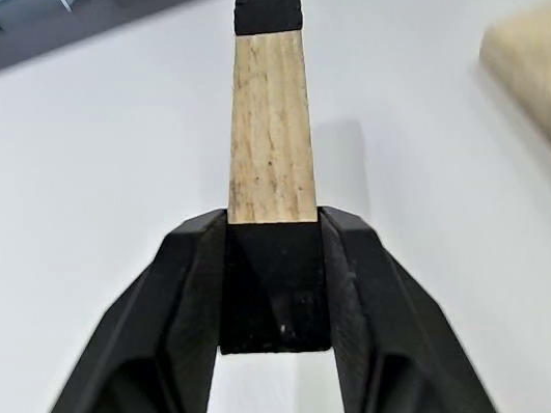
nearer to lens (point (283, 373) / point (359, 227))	Point (359, 227)
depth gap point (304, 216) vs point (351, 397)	30mm
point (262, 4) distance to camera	134mm
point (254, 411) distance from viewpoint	126mm
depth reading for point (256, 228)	95mm
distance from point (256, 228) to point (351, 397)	50mm
